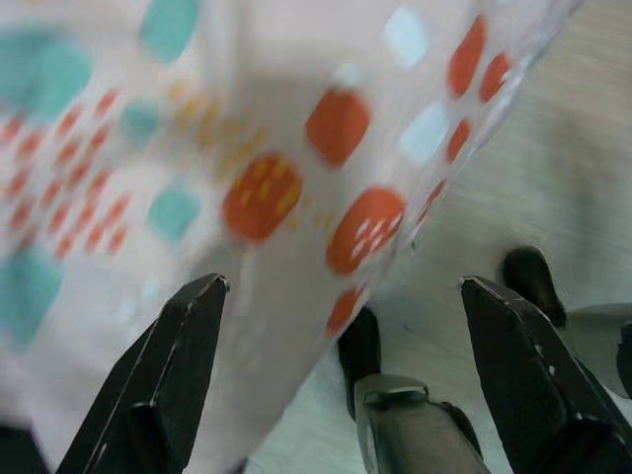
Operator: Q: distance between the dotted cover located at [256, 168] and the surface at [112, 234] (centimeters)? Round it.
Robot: Just about 5 cm.
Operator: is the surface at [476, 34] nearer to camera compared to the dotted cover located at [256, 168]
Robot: No.
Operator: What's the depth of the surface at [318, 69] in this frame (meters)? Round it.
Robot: Its depth is about 0.14 m.
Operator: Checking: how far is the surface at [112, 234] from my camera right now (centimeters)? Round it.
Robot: The surface at [112, 234] sits about 13 cm away.
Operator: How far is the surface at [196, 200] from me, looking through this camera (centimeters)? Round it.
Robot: Roughly 13 cm.
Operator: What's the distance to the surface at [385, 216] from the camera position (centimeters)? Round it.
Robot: 17 cm from the camera.
